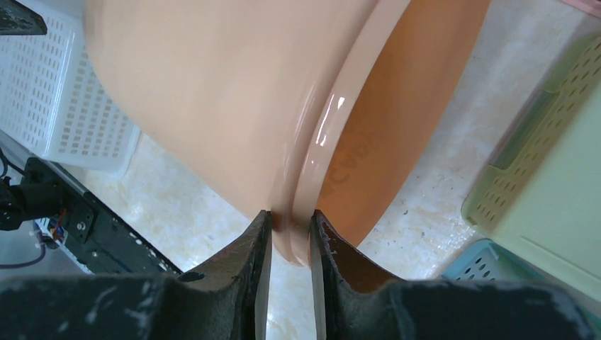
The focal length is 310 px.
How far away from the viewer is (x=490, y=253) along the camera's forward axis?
0.294 meters

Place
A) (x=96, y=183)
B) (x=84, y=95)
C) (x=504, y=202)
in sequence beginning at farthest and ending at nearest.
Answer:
(x=96, y=183)
(x=84, y=95)
(x=504, y=202)

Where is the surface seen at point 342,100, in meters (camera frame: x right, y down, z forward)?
(0.015, -0.025, 0.110)

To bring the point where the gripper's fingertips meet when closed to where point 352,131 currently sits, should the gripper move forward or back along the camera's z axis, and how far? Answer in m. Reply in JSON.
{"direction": "forward", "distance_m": 0.091}

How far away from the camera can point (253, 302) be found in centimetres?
8.3

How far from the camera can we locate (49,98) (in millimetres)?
396

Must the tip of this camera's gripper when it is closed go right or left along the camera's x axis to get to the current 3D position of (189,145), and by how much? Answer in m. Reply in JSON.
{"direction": "left", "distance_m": 0.060}

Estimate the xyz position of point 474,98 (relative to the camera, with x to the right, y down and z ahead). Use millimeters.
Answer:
(178, -75, 311)

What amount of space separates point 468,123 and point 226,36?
27.2 cm

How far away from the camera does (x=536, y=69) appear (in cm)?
29.1

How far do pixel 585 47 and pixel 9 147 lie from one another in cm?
88.8

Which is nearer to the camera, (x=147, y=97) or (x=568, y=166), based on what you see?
(x=147, y=97)

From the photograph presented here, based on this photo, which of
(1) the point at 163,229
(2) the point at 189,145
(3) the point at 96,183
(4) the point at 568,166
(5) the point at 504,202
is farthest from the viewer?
(3) the point at 96,183

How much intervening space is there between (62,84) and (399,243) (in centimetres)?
46.2

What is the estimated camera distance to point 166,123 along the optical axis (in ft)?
0.606

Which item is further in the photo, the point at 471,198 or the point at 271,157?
the point at 471,198

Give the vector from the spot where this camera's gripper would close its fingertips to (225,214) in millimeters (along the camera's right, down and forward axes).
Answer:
(-103, 40, 281)

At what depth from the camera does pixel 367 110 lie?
0.237 m

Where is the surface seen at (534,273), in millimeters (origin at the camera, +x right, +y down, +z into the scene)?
(194, 84, 252)

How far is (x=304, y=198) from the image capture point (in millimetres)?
126

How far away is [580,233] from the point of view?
8.53 inches

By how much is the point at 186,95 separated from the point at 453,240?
0.987 ft

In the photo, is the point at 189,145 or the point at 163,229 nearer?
the point at 189,145

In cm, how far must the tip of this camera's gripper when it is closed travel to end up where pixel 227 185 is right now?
4.3

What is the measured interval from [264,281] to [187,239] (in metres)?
0.389

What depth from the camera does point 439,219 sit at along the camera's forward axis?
0.331 metres
